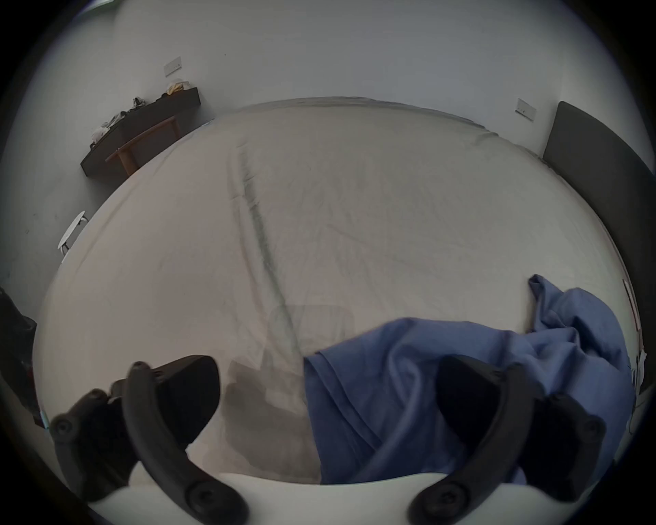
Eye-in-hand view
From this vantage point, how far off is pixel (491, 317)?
4.2 in

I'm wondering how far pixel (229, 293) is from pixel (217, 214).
4.0 in

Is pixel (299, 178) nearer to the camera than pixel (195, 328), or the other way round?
pixel (195, 328)

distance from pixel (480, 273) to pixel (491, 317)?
1.6 in

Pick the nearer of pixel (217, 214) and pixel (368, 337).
pixel (368, 337)

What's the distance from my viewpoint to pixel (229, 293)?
4.9 in

